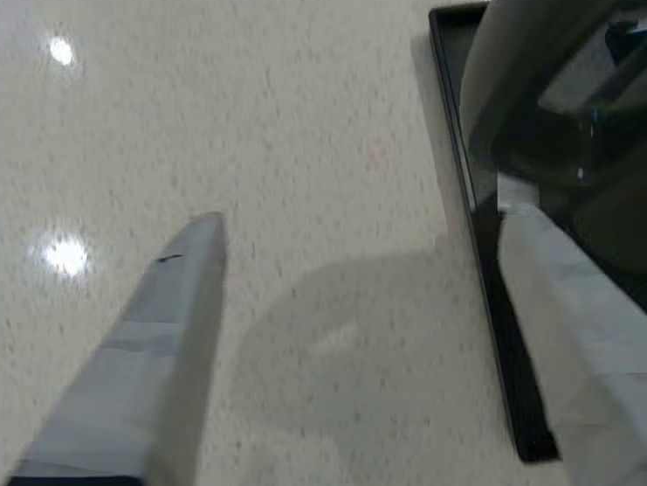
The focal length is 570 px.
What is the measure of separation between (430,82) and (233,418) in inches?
8.50

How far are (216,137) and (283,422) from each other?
0.532 ft

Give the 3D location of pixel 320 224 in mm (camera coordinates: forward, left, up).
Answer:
(310, 2, 10)

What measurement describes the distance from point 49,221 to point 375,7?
0.746 feet

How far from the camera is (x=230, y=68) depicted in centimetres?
33.7

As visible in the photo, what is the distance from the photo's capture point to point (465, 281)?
0.30 m

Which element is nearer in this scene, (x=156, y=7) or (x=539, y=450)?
(x=539, y=450)

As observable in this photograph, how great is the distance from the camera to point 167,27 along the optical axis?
13.59 inches

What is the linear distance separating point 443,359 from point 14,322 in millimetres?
230

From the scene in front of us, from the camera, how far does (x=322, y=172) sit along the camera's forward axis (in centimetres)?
31.8

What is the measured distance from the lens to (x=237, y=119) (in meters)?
0.33

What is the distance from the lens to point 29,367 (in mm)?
294

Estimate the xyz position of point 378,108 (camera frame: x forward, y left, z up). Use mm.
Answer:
(327, -31, 77)

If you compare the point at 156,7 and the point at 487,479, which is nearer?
the point at 487,479

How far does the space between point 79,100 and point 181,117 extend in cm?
6.2

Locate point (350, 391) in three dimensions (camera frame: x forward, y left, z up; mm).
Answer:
(288, -14, -76)

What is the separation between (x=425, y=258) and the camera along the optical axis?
303 mm

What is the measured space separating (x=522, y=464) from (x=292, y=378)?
12.2 centimetres

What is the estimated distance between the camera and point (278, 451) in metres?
0.28

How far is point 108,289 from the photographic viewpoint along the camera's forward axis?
30.2 centimetres
